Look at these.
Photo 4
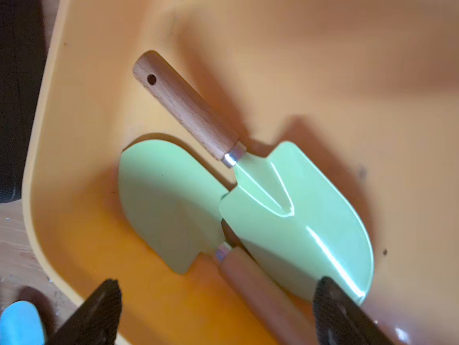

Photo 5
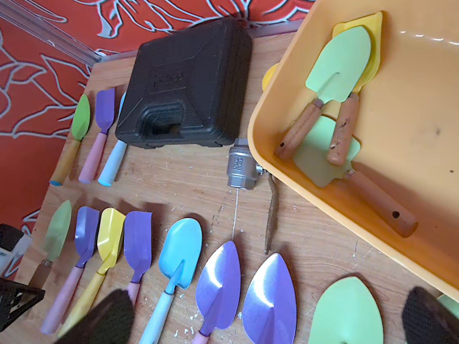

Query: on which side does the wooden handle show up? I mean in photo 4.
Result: left
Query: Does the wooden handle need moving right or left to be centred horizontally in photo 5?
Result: left
